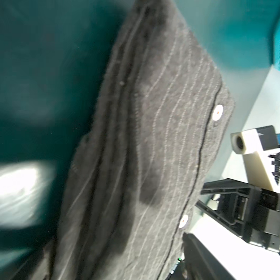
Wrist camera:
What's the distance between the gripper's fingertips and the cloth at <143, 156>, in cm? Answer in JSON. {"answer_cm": 5.1}
